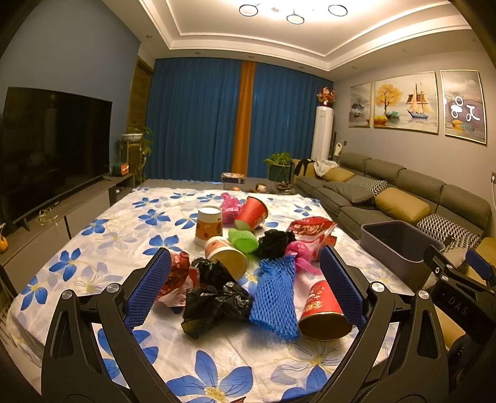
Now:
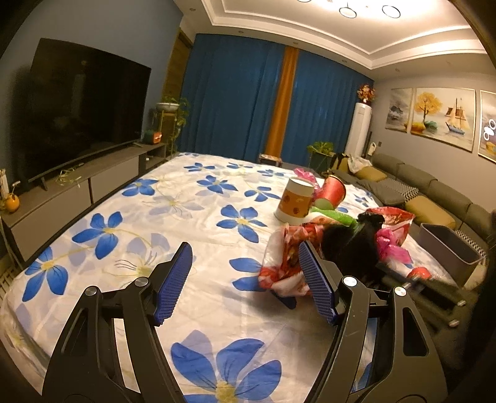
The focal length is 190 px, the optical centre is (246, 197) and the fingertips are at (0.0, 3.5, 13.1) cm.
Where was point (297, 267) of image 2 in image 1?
[173, 286]
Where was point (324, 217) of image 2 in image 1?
[217, 242]
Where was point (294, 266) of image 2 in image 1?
[171, 285]
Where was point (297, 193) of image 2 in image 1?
[205, 221]
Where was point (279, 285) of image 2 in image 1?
[161, 299]
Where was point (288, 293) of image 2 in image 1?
[171, 302]
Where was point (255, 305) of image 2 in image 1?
[156, 310]
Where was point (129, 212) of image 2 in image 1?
[85, 248]
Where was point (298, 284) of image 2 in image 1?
[176, 296]
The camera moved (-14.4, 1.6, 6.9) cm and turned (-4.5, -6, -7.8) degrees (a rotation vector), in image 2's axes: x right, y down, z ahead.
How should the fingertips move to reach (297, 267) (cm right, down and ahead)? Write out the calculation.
Match in image 1: (173, 286)
Lens distortion: too large to triangulate
Depth by eye ≈ 18.6 cm
Right of the camera ≈ 5.5 cm
Down from the camera ≈ 7.5 cm
From the fingertips = (right, down, depth) − fingertips = (5.5, 7.5, 18.6) − (0.0, 3.5, 13.1) = (5.5, 4.0, 5.5) cm
If I closed now, would that point be between the fingertips? no
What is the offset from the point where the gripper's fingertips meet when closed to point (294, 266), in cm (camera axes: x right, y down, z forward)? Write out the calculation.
Match in image 1: (171, 285)
Lens distortion: too large to triangulate
Depth by eye ≈ 18.7 cm
Right of the camera ≈ 5.2 cm
Down from the camera ≈ 7.4 cm
From the fingertips = (right, down, depth) − fingertips = (5.2, 7.4, 18.7) − (0.0, 3.5, 13.1) = (5.2, 3.9, 5.6) cm
If I closed now, would that point be between the fingertips? no
